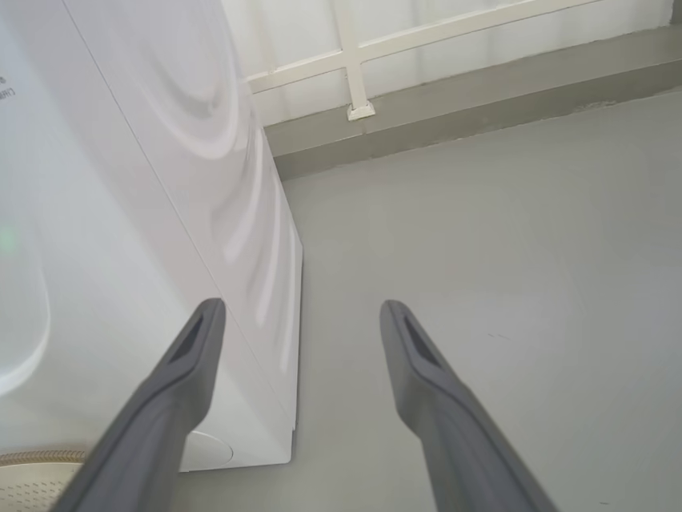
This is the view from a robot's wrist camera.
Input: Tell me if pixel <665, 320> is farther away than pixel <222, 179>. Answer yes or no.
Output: Yes.
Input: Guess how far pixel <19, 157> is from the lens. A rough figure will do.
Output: Approximately 20 centimeters.
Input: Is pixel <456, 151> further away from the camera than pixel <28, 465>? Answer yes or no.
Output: Yes.
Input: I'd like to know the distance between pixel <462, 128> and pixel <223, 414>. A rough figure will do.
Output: Approximately 92 centimeters.
